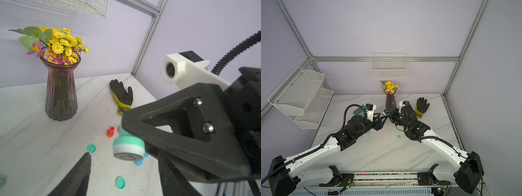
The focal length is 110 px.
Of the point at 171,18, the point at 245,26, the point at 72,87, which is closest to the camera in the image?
the point at 72,87

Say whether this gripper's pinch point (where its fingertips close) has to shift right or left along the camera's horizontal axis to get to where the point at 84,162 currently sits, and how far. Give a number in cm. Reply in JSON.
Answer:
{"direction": "left", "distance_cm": 3.1}

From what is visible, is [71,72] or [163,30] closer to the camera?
[71,72]

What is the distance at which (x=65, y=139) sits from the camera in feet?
1.15

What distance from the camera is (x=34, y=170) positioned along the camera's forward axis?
272 millimetres

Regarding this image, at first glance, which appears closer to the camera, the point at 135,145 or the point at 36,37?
the point at 135,145

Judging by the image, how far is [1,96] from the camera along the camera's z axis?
0.36 metres

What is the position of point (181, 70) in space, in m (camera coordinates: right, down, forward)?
(0.064, -0.033, 0.142)

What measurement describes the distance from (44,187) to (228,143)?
0.37 m

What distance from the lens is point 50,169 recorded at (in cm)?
28.6

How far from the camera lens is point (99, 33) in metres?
0.51

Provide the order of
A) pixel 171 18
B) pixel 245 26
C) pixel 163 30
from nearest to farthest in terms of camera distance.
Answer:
pixel 245 26 → pixel 171 18 → pixel 163 30

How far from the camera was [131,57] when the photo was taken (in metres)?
0.76

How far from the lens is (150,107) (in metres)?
0.10

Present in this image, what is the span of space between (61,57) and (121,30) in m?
0.41

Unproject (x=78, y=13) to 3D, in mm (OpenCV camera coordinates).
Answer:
(-201, -306, 411)

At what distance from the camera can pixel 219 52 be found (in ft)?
1.65

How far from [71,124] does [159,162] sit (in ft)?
1.25

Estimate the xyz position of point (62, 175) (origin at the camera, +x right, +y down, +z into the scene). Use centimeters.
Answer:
(-18.1, 19.2, 28.7)

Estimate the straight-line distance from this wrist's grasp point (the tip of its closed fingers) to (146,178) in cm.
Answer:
33.9

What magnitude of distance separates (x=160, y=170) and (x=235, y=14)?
637 millimetres

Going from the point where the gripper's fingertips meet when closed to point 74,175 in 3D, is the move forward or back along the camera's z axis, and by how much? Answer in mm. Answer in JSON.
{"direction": "back", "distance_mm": 28}

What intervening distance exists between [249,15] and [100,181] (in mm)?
739

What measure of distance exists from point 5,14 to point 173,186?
1.746 feet

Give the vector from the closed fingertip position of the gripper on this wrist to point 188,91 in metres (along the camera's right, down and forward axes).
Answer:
(0.054, -0.054, 0.002)

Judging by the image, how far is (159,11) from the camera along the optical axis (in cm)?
62.5

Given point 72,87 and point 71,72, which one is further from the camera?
point 72,87
